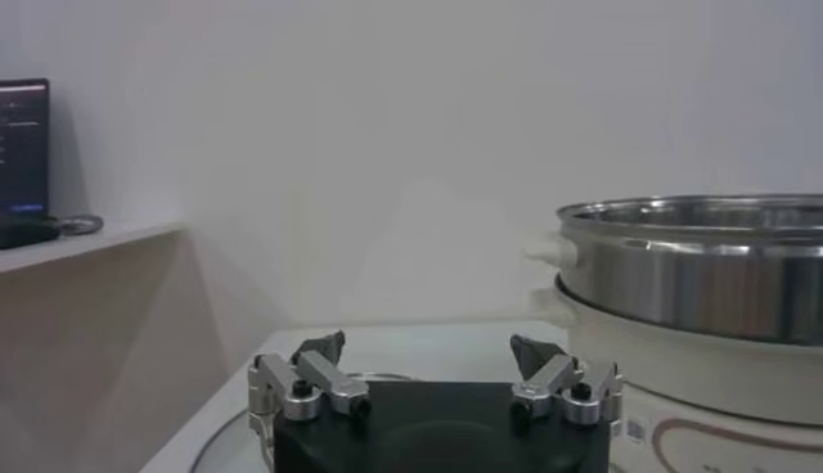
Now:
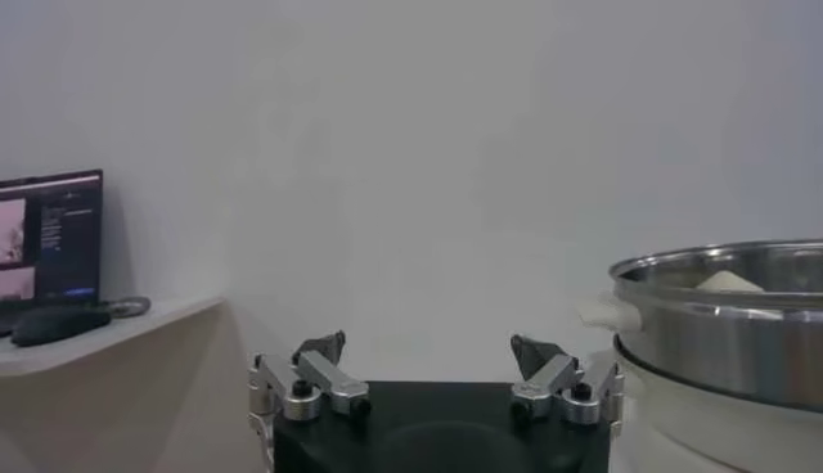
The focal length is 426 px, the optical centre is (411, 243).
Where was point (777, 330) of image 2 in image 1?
[697, 263]
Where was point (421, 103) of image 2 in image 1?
[395, 34]
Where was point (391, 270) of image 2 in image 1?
[355, 206]
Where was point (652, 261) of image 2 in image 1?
[600, 208]
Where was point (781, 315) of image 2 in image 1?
[702, 249]
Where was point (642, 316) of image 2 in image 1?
[579, 251]
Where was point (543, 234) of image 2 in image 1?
[507, 180]
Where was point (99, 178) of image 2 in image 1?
[45, 88]
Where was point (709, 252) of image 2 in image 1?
[652, 203]
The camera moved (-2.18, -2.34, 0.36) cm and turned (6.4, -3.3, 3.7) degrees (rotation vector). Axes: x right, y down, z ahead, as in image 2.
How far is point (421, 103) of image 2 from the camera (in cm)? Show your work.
Match in image 1: (395, 34)
Lens distortion: small
Without the rotation = (395, 34) rotated by (-6.4, 3.3, -3.7) degrees = (408, 91)
Shift in x = 408 − 421 = -13 px
Pixels from centre = 408 − 411 = -3 px
Depth = (focal length × move right − pixels from centre × move ahead) / shift = (426 × (-2.18) − (-3) × 0.36) / (-13) = (-928.68 − (-1.08)) / (-13) = -927.6 / (-13) = 71.4 cm
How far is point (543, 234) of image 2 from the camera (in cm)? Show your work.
Match in image 1: (507, 180)
Lens distortion: small
Without the rotation = (507, 180) rotated by (-6.4, 3.3, -3.7) degrees = (529, 221)
Shift in x = 529 − 543 = -14 px
Pixels from centre = 529 − 411 = 118 px
Depth = (focal length × move right − pixels from centre × move ahead) / shift = (426 × (-2.18) − 118 × 0.36) / (-14) = (-928.68 − 42.48) / (-14) = -971.16 / (-14) = 69.4 cm
